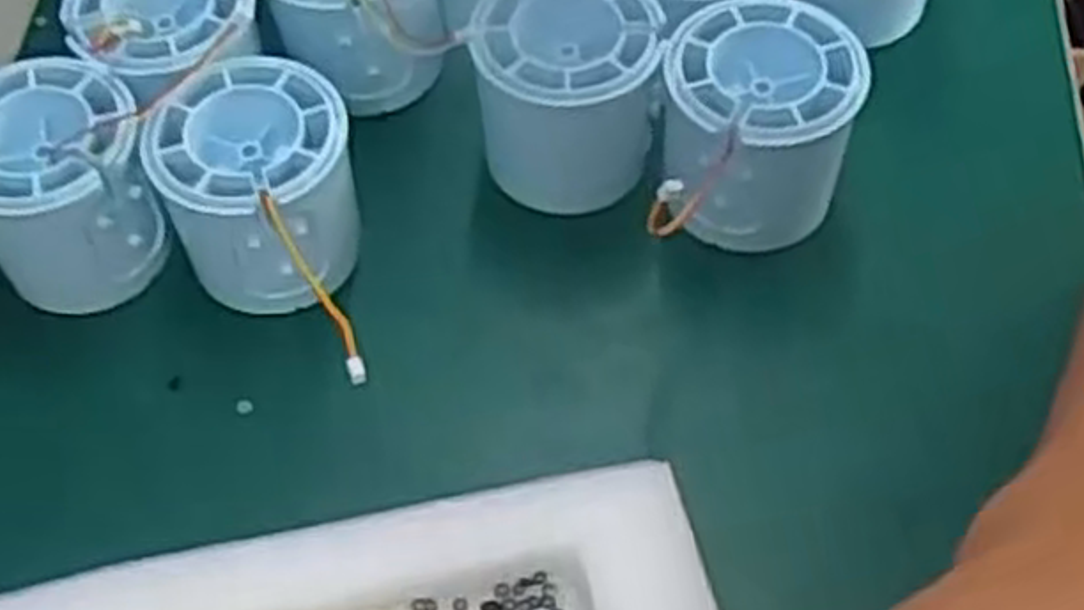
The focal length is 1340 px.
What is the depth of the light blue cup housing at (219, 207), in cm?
38.4
